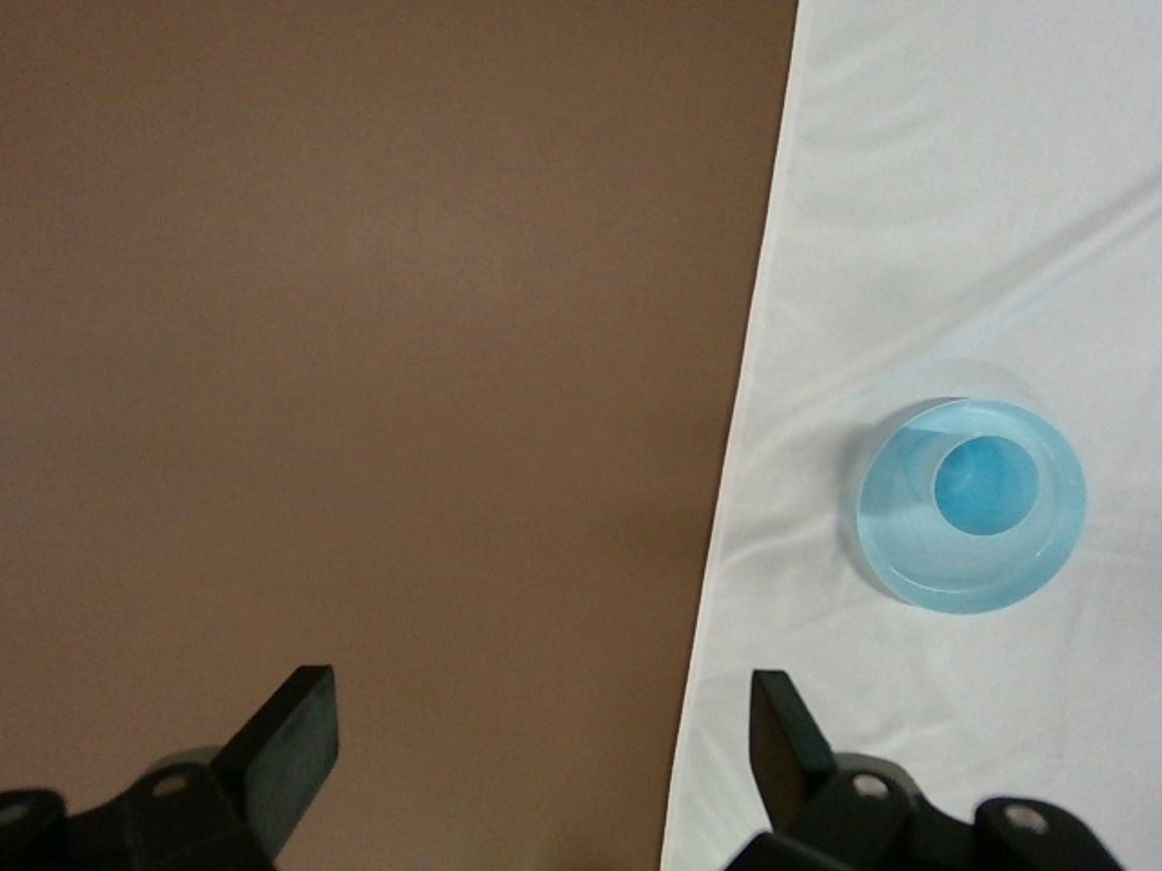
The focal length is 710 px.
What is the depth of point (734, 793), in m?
0.659
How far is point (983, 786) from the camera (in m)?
0.641
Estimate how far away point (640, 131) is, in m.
0.565
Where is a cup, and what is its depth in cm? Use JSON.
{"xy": [984, 487], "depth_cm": 57.2}
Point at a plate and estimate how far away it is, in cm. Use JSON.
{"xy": [906, 547], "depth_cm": 60.2}
